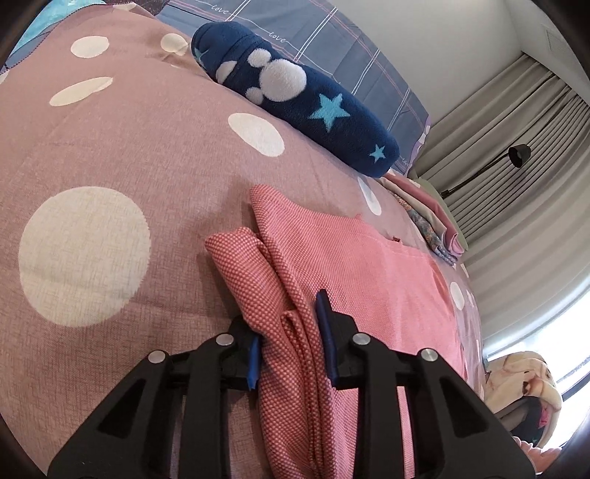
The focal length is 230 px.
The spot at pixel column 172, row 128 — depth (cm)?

roughly 13.7cm

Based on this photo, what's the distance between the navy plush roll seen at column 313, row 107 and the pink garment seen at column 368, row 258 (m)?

roughly 0.210m

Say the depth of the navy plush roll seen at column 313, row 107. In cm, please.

roughly 26.6cm

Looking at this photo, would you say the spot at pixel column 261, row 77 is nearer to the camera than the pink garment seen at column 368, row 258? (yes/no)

no

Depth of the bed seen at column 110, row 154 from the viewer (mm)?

roughly 94mm

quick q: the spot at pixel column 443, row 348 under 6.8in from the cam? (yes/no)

no

